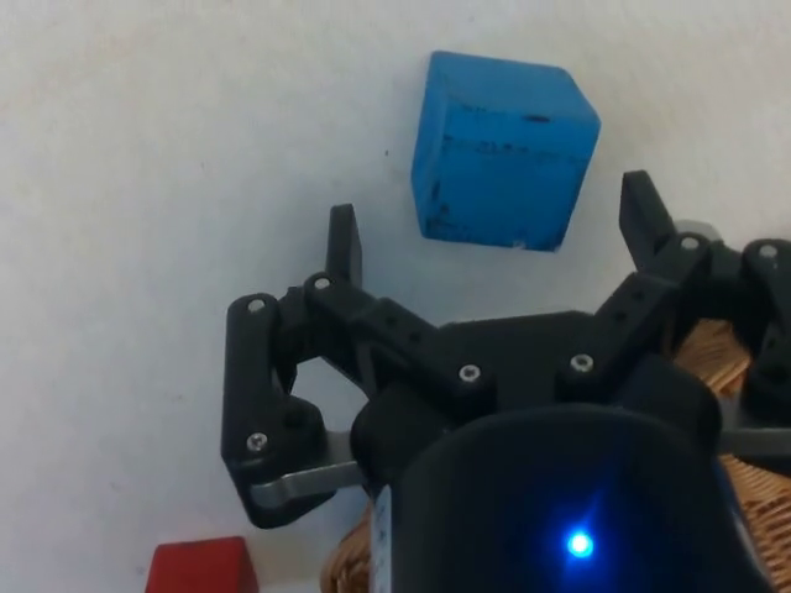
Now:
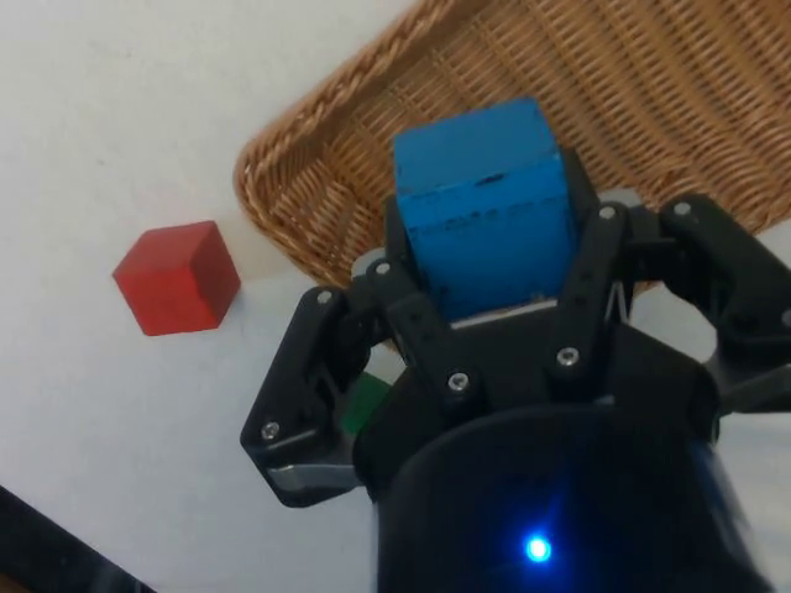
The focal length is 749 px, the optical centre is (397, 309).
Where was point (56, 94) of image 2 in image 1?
[77, 427]
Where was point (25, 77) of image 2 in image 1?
[41, 410]
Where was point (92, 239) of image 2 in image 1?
[87, 551]
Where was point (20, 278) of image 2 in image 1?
out of view
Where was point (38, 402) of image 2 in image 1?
out of view
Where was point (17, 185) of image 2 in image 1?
[4, 505]
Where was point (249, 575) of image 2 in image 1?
out of view
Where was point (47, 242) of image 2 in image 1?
[29, 554]
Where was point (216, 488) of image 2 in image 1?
out of view
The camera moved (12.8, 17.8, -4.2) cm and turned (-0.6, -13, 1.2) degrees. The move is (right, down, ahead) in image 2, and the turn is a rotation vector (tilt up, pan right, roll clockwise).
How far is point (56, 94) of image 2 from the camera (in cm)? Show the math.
Same point in image 1: (77, 427)
Lens distortion: small
Corrected for the turn = (77, 427) rotated by (0.6, 13, -1.2) degrees = (266, 416)
Shift in y = 416 − 94 = 322 px
Pixels from centre = 416 − 309 = 107 px
Depth = (focal length × move down − pixels from centre × move ahead) / shift = (749 × 17.8 − 107 × (-4.2)) / 322 = (13332.2 − (-449.4)) / 322 = 13781.6 / 322 = 42.8 cm
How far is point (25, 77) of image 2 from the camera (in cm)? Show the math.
Same point in image 1: (41, 410)
Lens distortion: small
Corrected for the turn = (41, 410) rotated by (0.6, 13, -1.2) degrees = (234, 400)
Shift in y = 400 − 77 = 323 px
Pixels from centre = 400 − 309 = 91 px
Depth = (focal length × move down − pixels from centre × move ahead) / shift = (749 × 17.8 − 91 × (-4.2)) / 323 = (13332.2 − (-382.2)) / 323 = 13714.4 / 323 = 42.5 cm
